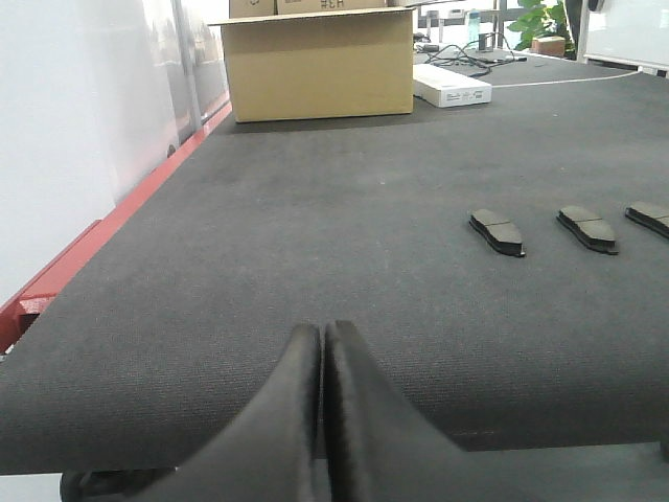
Of the spot at (x=507, y=434) and the white flat box at (x=452, y=86), which sits deeper in the scene? Format: JSON
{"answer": "white flat box at (x=452, y=86)"}
Let me check the distance from the white flat box at (x=452, y=86) to the cardboard box at (x=319, y=66). (Unit: centimetres) Round it. Format: JSON
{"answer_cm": 37}
Given the cardboard box at (x=319, y=66) and the spot at (x=258, y=298), return the one farther from the camera. Format: JSON
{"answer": "cardboard box at (x=319, y=66)"}
Please report the distance between the lens and the spot at (x=543, y=349). (Unit: centimetres) Round it. Format: JSON
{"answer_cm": 42}
Distance of the spot at (x=359, y=106) from the lens, in centimetres? Round it. Format: JSON
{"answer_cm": 130}
Along the viewing direction, how far away is the spot at (x=477, y=66), in centimetres? Round it. Format: JSON
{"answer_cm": 212}
